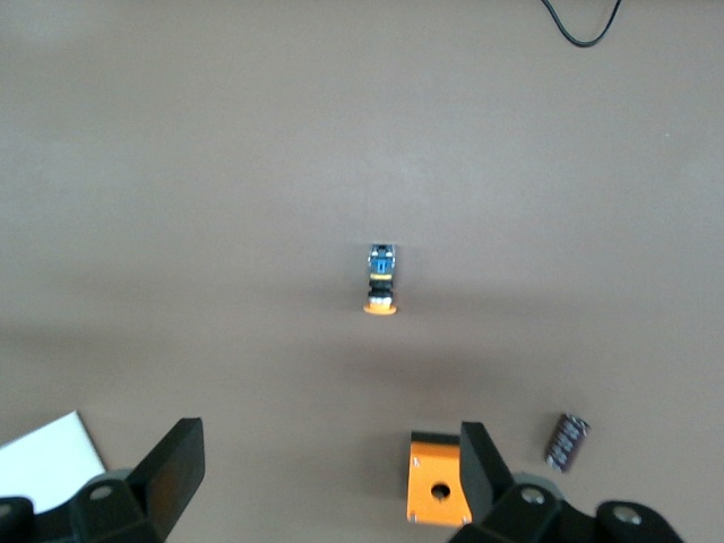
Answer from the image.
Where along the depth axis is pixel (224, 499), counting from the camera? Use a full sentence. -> Pixel (224, 499) sits 591 mm from the camera.
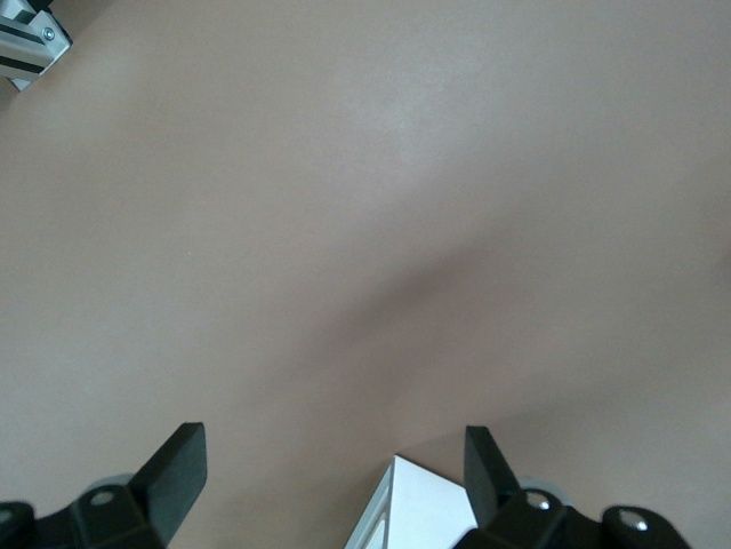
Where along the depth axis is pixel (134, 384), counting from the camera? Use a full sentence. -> Pixel (134, 384) sits 537 mm from the camera.
